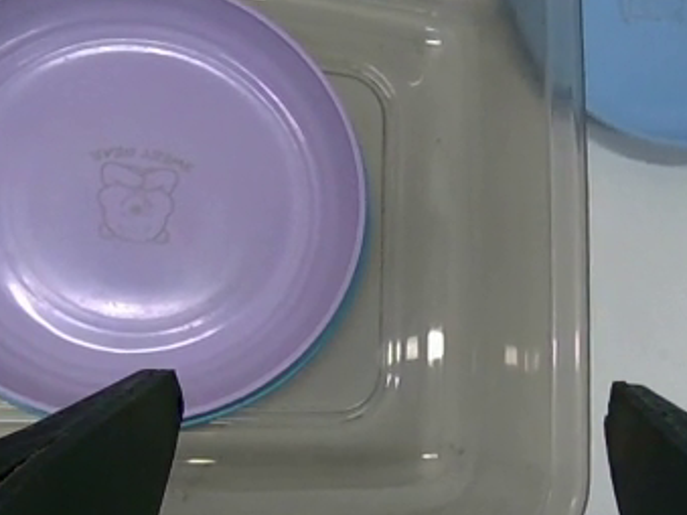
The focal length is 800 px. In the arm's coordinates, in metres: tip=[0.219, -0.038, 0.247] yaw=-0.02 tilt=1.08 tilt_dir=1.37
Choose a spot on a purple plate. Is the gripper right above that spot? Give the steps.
Purple plate: at (120, 187)
Where the gripper would land: (249, 419)
Offset right in the image ≈ -0.062 m
Offset up in the image ≈ 0.098 m
Image right, in the arm's axes = (cos(yaw), sin(yaw)) = (cos(-0.02), sin(-0.02)) = (1.000, -0.020)
Image up, in the arm's axes = (-sin(yaw), cos(yaw)) = (0.020, 1.000)
Move = offset right · image right + offset up · image up = -0.062 · (1.000, -0.020) + 0.098 · (0.020, 1.000) = (-0.060, 0.099) m
Target = tip + move = (0.219, -0.038) + (-0.060, 0.099) = (0.159, 0.061) m
Length of the move = √((-0.060)² + 0.099²) = 0.116 m
Lined up (within 0.02 m)? 0.116 ≥ 0.02, so no
